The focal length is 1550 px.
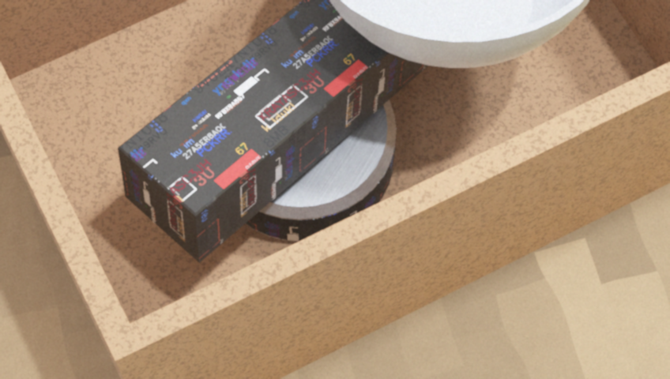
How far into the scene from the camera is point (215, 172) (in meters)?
0.620

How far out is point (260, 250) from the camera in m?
0.702

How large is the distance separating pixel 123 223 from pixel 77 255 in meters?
0.131

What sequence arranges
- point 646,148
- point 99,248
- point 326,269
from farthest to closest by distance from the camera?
point 99,248
point 646,148
point 326,269

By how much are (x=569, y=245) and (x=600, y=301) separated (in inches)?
1.15

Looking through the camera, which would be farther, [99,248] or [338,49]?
[99,248]

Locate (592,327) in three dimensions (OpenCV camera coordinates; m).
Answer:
(0.114, 0.061, 0.690)

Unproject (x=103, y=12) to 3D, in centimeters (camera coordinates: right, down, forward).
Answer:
(-10.8, -8.3, 72.5)

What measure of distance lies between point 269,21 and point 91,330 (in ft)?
0.568

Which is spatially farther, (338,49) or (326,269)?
(338,49)

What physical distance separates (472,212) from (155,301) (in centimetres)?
16.1

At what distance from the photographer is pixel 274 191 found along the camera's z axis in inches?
25.82

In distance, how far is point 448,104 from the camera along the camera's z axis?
28.77 inches

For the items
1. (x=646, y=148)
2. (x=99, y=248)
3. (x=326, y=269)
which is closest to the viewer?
(x=326, y=269)

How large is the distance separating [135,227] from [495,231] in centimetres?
16.8

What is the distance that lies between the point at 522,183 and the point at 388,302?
0.088 metres

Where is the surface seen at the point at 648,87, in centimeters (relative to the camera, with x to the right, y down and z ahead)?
(12.2, -4.0, 60.3)

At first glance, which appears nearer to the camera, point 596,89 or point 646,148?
point 646,148

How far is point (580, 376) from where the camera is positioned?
681 mm

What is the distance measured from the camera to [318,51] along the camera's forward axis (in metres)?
0.653

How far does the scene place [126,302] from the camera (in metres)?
0.692

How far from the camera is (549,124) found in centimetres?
59.7

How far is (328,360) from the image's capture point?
685mm
